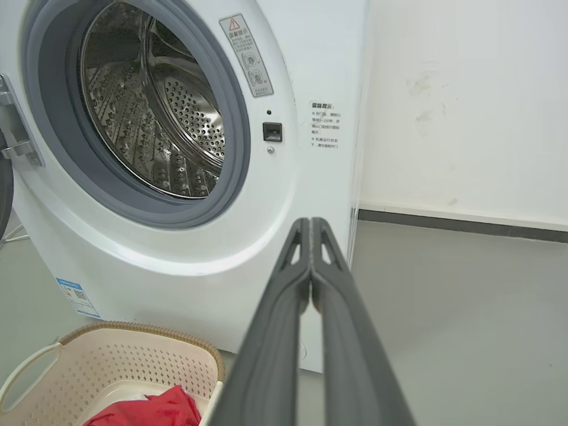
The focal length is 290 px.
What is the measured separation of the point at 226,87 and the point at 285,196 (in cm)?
14.5

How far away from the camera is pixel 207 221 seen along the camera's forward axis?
454mm

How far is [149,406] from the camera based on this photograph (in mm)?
437

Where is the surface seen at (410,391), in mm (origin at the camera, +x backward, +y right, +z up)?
(-526, 236, -336)

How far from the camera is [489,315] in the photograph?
665 mm

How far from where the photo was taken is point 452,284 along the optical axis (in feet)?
2.484

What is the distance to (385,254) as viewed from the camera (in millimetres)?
881

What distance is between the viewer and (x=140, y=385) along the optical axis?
1.882ft

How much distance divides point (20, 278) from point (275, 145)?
3.139 ft

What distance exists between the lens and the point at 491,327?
2.091ft

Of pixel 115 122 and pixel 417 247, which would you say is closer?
pixel 115 122

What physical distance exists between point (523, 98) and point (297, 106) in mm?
757

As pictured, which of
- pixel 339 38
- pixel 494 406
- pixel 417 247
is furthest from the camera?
pixel 417 247

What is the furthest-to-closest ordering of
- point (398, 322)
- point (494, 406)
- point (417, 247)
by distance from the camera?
point (417, 247) → point (398, 322) → point (494, 406)

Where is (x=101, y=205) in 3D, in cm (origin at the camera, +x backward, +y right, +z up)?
(-50.7, -30.6, 1.3)

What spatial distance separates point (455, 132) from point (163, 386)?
3.101 ft

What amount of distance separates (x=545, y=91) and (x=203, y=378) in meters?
1.028

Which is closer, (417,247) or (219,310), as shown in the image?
(219,310)

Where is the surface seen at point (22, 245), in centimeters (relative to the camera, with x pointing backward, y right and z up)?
(-101.7, -88.3, -11.1)

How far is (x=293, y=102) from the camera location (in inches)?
12.22

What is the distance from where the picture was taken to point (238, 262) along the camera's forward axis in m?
0.451

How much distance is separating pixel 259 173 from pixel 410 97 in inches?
24.87

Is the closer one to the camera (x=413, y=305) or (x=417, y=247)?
(x=413, y=305)
